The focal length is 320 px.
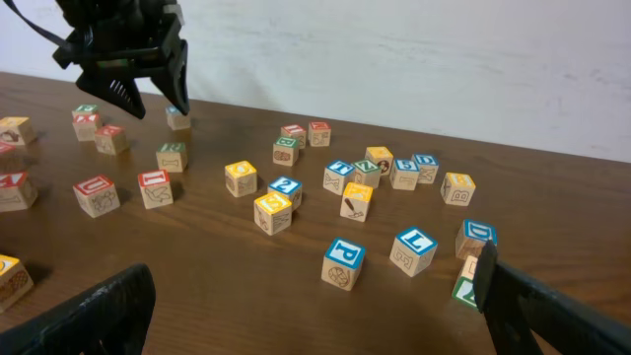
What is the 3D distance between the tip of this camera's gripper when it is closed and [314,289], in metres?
0.206

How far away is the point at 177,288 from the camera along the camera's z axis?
27.8 centimetres

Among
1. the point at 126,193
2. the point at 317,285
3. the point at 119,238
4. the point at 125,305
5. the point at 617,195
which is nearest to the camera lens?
the point at 125,305

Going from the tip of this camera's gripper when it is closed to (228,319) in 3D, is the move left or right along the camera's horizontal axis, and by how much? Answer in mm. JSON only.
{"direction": "left", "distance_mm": 68}

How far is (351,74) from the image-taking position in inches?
22.57

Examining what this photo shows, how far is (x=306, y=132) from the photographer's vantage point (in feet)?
1.815

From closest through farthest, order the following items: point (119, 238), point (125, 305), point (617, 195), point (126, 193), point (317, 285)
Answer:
point (125, 305) → point (317, 285) → point (119, 238) → point (126, 193) → point (617, 195)

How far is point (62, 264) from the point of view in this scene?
0.944 feet

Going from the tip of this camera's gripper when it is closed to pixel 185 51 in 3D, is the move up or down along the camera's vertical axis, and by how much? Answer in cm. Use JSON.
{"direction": "up", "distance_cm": 16.7}

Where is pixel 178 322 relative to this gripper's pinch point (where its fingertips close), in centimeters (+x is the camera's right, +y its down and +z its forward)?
(-10.6, 8.2, 15.7)

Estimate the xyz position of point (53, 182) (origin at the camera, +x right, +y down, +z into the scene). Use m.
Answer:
(-0.316, 0.008, 0.386)

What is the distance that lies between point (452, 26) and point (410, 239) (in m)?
0.381

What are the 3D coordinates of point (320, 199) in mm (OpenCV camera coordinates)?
(11, 30, 403)

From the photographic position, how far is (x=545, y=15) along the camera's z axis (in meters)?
0.477

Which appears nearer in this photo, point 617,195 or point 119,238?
point 119,238

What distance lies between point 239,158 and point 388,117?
296 mm

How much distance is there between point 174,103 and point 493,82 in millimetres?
503

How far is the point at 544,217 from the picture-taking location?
412 millimetres

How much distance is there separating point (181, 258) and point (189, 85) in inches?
17.24

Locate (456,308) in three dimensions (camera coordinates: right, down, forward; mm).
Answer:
(130, 119, 285)

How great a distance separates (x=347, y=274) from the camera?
11.04 inches

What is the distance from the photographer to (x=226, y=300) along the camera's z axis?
10.75 inches

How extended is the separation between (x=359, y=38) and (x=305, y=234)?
36.3 centimetres

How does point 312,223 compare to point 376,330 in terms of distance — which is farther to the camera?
point 312,223

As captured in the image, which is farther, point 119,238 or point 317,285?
point 119,238

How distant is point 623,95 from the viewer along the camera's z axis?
516 millimetres

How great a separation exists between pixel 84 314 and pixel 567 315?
0.332ft
